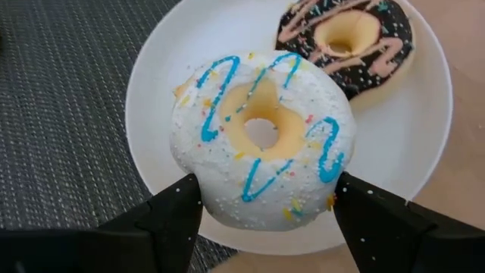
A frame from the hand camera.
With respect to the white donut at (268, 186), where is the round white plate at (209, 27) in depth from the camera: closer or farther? farther
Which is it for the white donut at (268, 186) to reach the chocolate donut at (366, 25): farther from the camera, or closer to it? farther
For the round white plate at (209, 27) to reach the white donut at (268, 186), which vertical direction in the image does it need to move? down
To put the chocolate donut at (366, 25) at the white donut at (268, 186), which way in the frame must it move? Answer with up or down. down
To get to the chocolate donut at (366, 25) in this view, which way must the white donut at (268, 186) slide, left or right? right
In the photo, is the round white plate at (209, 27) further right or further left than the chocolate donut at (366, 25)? left
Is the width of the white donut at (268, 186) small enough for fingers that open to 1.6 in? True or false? False.
